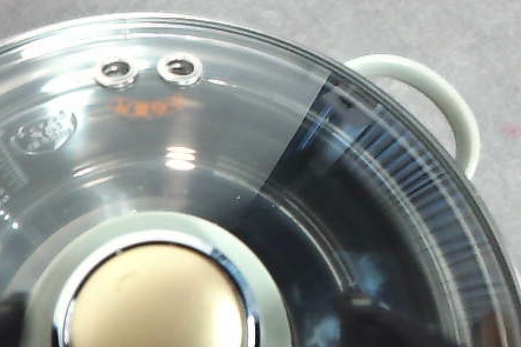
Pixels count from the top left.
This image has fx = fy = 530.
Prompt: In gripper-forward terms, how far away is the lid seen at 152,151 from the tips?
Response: The axial distance from the jaws to the lid seen at 152,151 is 9.7 cm.

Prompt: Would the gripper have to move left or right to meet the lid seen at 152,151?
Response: Relative to the end effector, the lid seen at 152,151 falls on the left.

